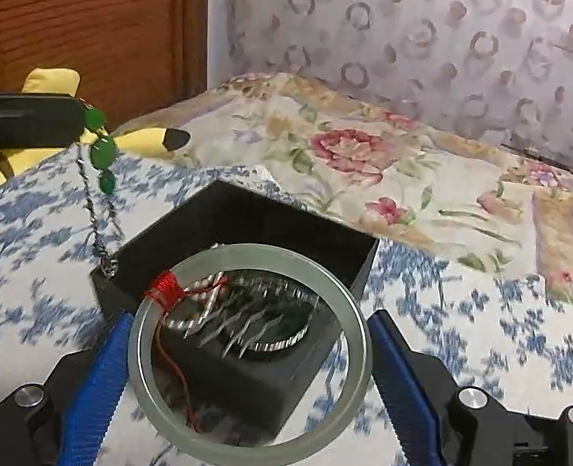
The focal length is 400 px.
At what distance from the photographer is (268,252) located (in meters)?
0.127

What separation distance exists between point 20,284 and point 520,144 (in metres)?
2.146

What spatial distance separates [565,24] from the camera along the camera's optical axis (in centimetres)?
136.3

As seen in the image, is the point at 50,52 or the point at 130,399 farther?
the point at 50,52

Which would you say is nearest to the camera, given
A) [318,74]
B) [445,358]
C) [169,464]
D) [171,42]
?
[169,464]

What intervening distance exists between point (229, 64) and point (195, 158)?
1.565 metres

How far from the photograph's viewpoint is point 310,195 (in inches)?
35.20

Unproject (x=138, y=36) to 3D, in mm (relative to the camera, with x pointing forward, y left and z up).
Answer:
(1056, 443, 599)

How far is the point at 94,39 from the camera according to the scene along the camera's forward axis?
0.908m

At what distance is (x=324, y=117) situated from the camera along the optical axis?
129.4 centimetres

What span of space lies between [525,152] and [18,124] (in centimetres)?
218.7

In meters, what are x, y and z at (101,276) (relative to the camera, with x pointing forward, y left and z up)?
(0.210, 0.105, -0.025)

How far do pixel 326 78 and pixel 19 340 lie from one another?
209.8 cm

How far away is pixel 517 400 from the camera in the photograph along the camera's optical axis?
22.0cm

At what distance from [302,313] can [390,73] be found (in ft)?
6.377

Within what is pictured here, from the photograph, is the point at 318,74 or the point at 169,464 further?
the point at 318,74

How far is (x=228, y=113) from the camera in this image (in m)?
1.166

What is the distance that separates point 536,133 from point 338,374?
2020 mm

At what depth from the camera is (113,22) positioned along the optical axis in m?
0.941

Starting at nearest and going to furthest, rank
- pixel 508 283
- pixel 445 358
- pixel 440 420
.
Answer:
1. pixel 440 420
2. pixel 445 358
3. pixel 508 283

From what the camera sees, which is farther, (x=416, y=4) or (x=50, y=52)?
(x=416, y=4)

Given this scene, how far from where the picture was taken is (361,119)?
1.306 meters

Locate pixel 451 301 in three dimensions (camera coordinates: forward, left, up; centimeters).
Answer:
(29.2, -12.9, -5.4)
